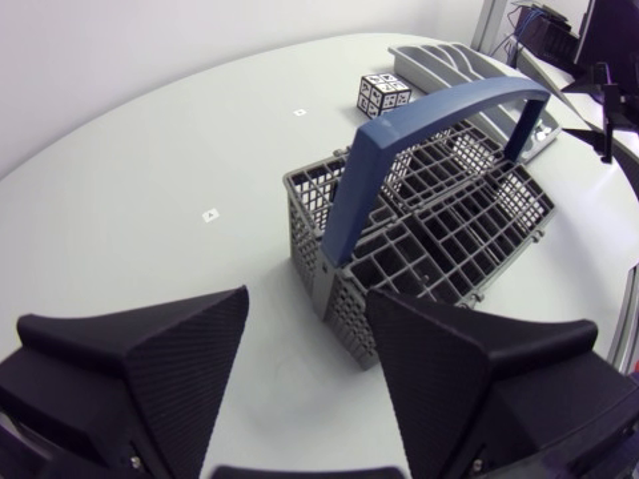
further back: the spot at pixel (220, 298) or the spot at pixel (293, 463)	the spot at pixel (293, 463)
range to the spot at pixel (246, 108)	0.457 metres
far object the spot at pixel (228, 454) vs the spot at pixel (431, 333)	the spot at pixel (228, 454)
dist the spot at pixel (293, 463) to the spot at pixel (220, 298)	0.217 metres
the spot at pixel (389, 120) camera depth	0.117 metres
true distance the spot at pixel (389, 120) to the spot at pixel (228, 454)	0.277 metres
